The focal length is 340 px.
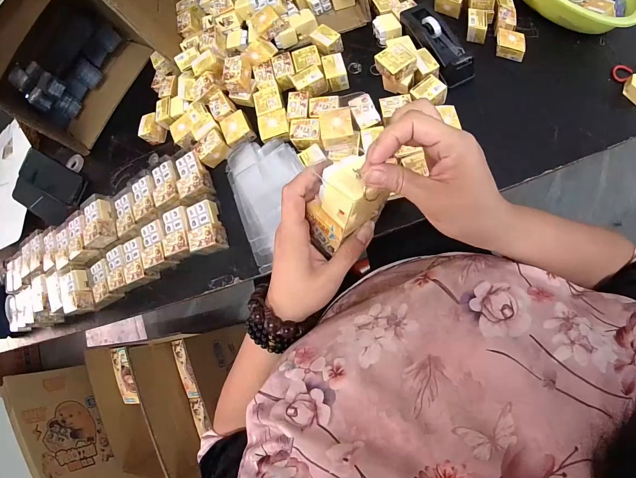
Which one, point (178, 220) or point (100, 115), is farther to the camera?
point (100, 115)

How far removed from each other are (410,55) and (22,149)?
127.7 centimetres

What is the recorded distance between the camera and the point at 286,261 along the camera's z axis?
290mm

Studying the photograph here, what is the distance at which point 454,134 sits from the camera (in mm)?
209

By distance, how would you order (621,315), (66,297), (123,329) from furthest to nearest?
(123,329) > (66,297) > (621,315)

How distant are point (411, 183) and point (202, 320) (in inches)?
50.29

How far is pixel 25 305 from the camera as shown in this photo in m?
0.56

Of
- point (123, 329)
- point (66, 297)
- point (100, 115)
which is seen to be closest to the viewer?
point (66, 297)

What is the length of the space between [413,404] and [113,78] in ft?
3.13

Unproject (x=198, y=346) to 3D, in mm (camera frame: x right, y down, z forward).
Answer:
(-296, 268, 774)

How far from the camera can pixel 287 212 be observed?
0.28 m

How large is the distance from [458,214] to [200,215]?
419 mm

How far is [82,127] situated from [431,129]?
874mm

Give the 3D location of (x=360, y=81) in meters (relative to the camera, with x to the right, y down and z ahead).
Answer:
(0.074, -0.272, 0.542)

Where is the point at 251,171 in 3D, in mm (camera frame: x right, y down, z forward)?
(-108, -109, 534)

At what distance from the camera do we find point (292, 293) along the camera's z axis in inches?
11.42

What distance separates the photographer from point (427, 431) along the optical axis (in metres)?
0.18

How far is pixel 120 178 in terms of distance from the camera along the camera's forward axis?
653 mm

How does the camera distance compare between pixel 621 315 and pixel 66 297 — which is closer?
pixel 621 315

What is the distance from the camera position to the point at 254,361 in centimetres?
32.2

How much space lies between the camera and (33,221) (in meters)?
0.69

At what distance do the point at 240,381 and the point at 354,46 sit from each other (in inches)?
23.01

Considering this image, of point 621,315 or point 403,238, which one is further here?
point 403,238
